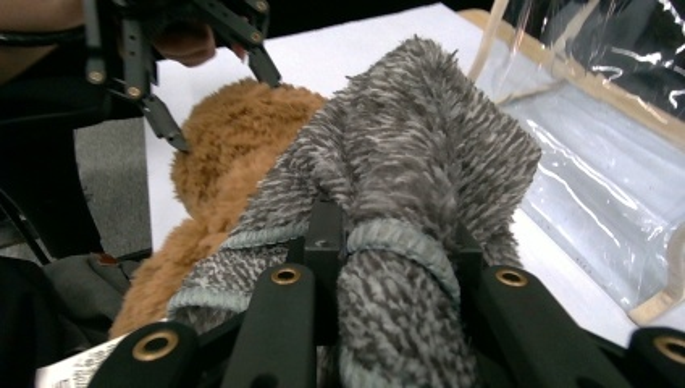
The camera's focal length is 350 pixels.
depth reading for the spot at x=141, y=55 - 21.4 cm
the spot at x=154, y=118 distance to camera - 21.4 cm
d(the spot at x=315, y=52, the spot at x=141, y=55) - 33.2 cm
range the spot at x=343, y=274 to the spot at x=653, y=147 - 43.7 cm
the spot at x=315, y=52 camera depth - 51.1 cm
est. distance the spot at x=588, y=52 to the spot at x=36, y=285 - 63.3 cm
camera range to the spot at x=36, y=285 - 32.4 cm
